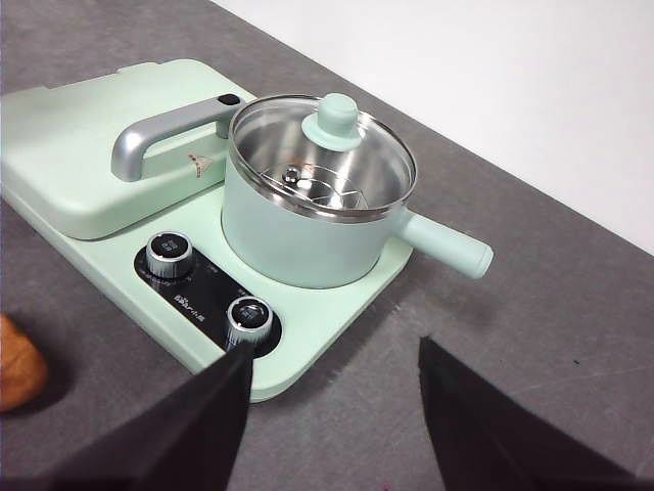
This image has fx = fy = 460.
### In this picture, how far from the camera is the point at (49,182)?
About 351 mm

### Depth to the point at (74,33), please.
About 693 mm

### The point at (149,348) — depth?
About 374 mm

